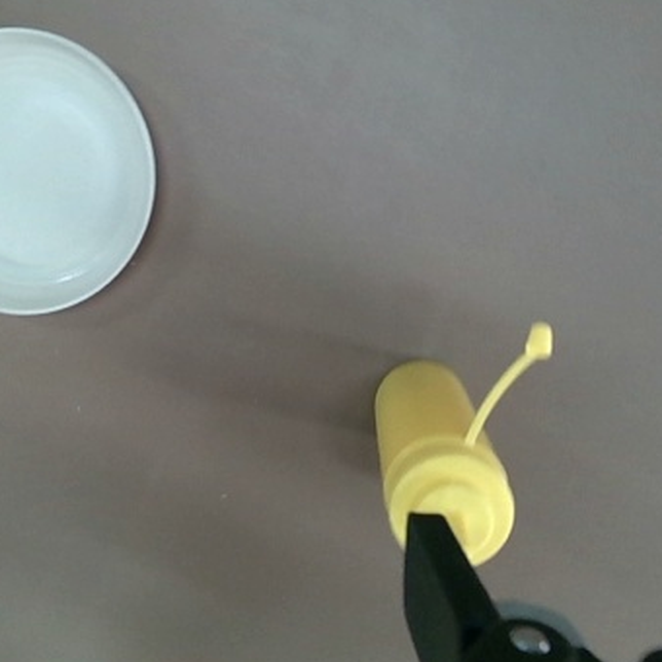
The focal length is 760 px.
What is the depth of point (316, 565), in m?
0.563
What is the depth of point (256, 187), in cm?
52.5
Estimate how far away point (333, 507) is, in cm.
55.4
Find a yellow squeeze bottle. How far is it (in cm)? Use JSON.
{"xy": [437, 456], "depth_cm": 37.7}
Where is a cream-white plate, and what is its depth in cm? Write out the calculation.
Position in the image: (16, 160)
Edges: (19, 30), (19, 314)
Apparent size = 314 - 30 = 284 px
Actual size ≈ 19.9 cm
Distance from the camera = focal length × actual size / apparent size = 760 × 19.9 / 284 = 53.3 cm
